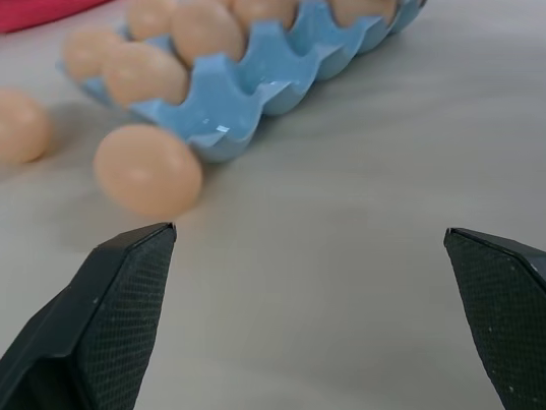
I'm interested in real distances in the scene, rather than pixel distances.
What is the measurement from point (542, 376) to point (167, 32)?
25.0 cm

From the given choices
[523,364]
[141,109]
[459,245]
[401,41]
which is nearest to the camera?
[523,364]

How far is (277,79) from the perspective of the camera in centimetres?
22.7

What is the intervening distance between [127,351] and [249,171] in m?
0.14

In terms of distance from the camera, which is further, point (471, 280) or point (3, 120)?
point (3, 120)

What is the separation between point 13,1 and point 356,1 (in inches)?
12.64

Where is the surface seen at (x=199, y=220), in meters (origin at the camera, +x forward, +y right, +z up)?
(0.185, -0.033, -0.007)

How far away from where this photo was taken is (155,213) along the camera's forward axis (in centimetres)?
17.8

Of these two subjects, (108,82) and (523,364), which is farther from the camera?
(108,82)

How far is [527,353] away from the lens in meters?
0.07

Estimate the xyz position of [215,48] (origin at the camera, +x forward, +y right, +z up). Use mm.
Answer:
(226, -32, 88)

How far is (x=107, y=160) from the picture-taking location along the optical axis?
0.17 metres

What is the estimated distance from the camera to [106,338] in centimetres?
6.4

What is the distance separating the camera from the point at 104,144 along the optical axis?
17.3 cm

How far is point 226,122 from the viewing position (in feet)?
0.68

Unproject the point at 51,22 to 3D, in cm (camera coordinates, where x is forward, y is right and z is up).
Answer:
(40.5, -22.1, 18.2)

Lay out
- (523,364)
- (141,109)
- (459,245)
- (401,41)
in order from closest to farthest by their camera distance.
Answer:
(523,364), (459,245), (141,109), (401,41)

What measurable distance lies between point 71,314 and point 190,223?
12.3 cm

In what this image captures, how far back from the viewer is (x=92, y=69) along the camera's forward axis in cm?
22.6

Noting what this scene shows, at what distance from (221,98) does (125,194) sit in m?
0.07

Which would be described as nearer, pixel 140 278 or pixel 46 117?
pixel 140 278

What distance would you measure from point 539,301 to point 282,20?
22.8 cm

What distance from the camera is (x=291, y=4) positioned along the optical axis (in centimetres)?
25.2
